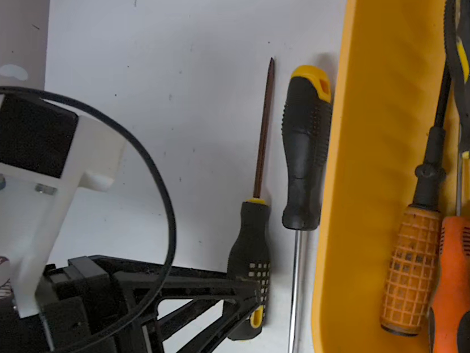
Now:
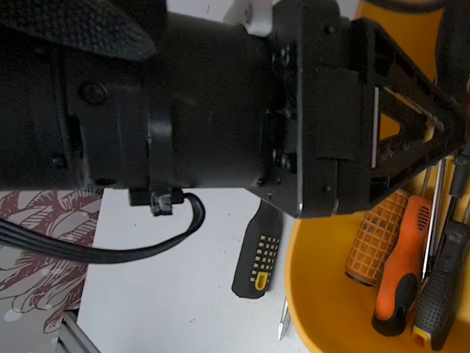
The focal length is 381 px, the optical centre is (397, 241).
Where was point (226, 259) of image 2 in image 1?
hidden
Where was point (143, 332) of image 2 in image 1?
out of view
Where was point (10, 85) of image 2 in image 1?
moved
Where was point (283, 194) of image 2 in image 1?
moved
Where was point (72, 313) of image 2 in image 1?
out of view
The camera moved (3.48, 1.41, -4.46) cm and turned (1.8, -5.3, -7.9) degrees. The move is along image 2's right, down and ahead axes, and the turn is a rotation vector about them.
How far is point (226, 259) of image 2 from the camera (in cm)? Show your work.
Same point in image 1: hidden, so can't triangulate
Depth by eye ≈ 37.0 cm
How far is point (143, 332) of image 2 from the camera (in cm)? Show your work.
Same point in image 1: out of view, so can't triangulate
Depth by eye ≈ 44.6 cm
